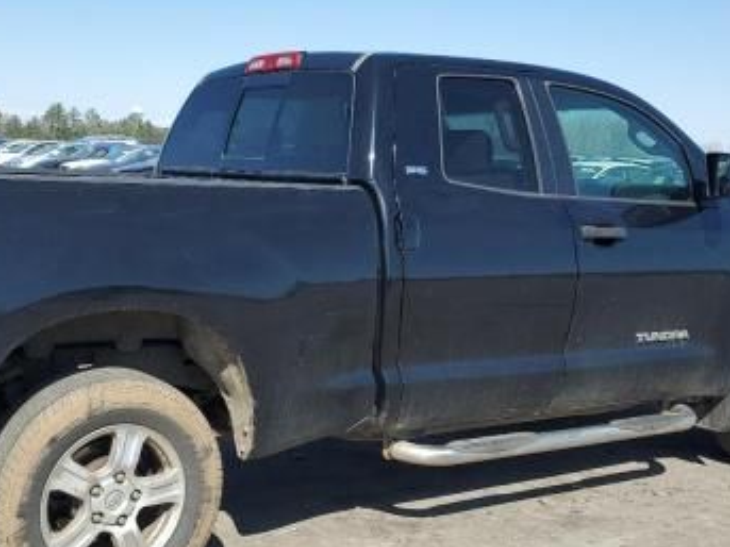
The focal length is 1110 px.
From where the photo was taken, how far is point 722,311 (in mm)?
5558

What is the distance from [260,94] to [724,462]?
3.25 meters

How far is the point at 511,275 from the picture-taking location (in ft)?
15.1

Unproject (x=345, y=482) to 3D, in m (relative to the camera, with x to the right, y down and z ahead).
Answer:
(-0.09, 1.02, 5.44)

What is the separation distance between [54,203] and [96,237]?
173 mm

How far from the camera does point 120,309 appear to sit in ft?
11.7

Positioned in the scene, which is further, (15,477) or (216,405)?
(216,405)

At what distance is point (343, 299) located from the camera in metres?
4.10

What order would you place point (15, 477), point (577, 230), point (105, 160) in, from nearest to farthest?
point (15, 477)
point (577, 230)
point (105, 160)

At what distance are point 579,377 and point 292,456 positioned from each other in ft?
5.47

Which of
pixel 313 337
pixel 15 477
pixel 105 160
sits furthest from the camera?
pixel 105 160

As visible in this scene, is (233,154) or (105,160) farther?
(105,160)

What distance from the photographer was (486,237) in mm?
4568

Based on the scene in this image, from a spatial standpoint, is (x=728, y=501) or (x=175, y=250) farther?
(x=728, y=501)

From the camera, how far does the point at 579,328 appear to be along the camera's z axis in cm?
493

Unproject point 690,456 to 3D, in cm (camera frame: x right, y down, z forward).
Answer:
(179, 102, 633)

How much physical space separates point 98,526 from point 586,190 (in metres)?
2.67

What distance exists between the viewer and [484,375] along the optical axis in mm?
4586

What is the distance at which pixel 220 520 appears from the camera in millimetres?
4778

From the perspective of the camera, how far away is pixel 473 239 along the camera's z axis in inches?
178

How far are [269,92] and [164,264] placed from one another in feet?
5.45

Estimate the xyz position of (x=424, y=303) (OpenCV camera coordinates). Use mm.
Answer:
(226, 116, 4334)

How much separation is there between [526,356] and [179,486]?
1.68 meters
